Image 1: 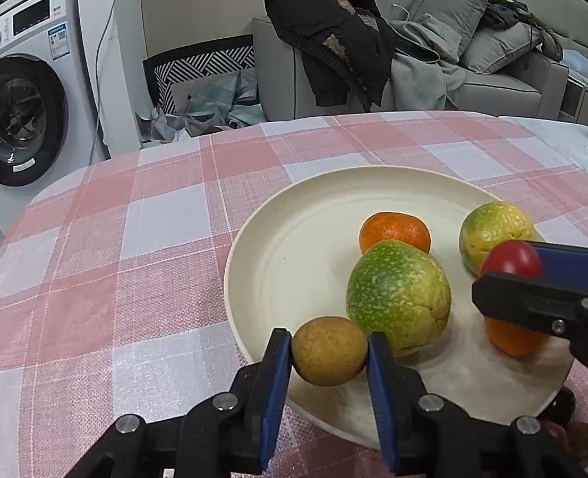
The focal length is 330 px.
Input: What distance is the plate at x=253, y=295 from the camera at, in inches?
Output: 6.5
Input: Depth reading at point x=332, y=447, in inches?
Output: 4.6
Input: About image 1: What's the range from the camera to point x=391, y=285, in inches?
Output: 4.8
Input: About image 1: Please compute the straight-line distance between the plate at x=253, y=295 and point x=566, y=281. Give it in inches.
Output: 6.0
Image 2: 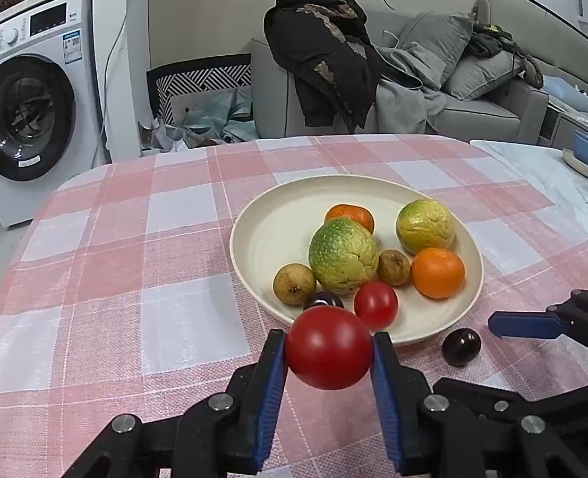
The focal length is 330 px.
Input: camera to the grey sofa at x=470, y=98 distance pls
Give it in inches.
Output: 49.6
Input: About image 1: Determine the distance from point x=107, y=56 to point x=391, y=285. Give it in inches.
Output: 43.9
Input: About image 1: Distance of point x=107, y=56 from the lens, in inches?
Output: 31.5
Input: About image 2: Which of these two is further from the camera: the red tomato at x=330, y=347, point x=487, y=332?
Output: point x=487, y=332
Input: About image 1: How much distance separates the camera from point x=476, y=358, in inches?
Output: 5.4
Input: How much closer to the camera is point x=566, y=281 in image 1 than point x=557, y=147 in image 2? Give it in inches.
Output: 33.6
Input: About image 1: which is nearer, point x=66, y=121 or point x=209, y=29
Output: point x=66, y=121
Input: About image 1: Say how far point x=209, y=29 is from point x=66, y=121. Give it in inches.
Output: 31.9
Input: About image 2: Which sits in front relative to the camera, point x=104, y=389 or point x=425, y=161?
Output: point x=104, y=389
